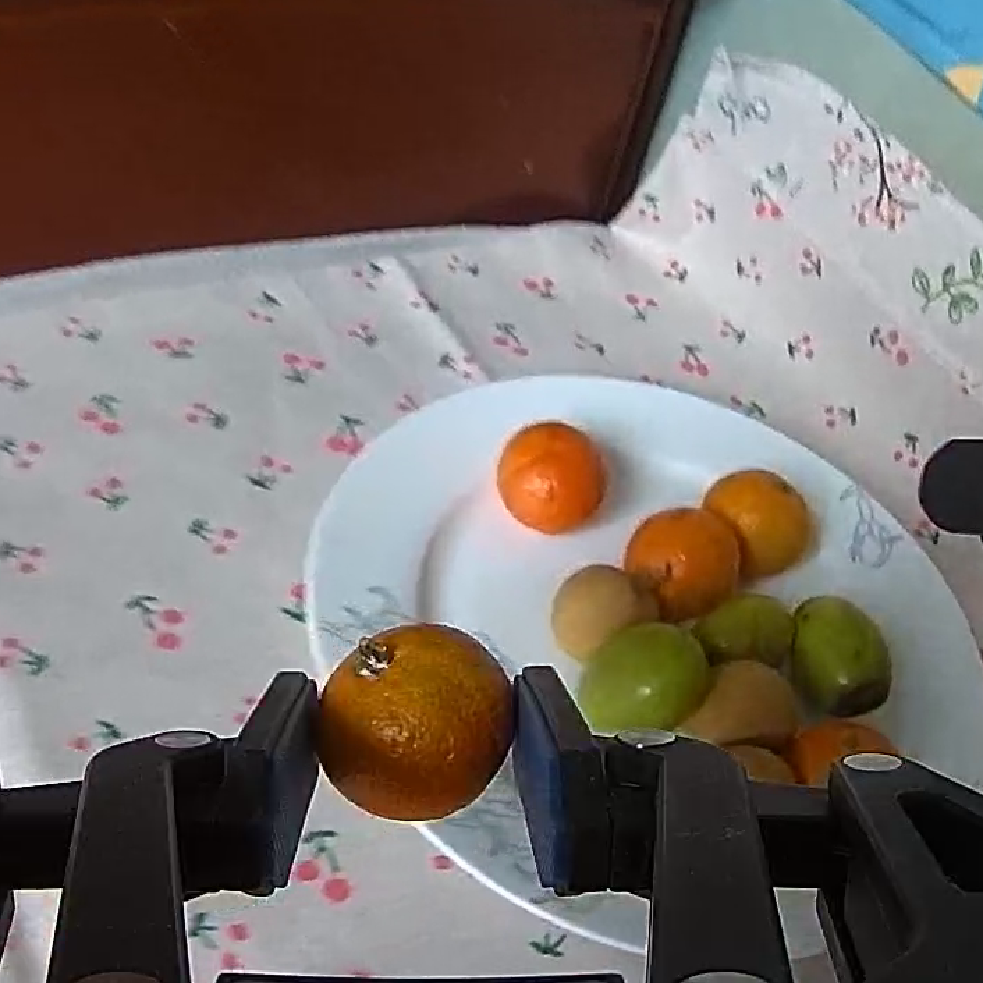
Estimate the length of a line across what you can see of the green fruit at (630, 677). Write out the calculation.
Actual span ≈ 3.1 cm
Opposite edges: (581, 680), (709, 674)
Span in the image = √((709 − 581)² + (680 − 674)²) = 128 px
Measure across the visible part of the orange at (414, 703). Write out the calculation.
Actual span ≈ 2.8 cm
Opposite edges: (414, 625), (414, 820)
Span in the image = 820 − 625 = 195 px
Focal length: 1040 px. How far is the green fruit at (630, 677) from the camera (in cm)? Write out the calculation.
Depth = focal length × actual span ÷ span in the image = 1040 × 3.1 ÷ 128 = 25.2 cm
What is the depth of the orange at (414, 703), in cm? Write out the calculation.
Depth = focal length × actual span ÷ span in the image = 1040 × 2.8 ÷ 195 = 14.9 cm
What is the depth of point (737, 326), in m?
0.419
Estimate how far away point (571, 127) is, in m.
0.421
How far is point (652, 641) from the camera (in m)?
0.242
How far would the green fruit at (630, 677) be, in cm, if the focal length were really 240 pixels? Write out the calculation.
Depth = focal length × actual span ÷ span in the image = 240 × 3.1 ÷ 128 = 5.8 cm
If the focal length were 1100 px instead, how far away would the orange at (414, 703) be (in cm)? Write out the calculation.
Depth = focal length × actual span ÷ span in the image = 1100 × 2.8 ÷ 195 = 15.8 cm
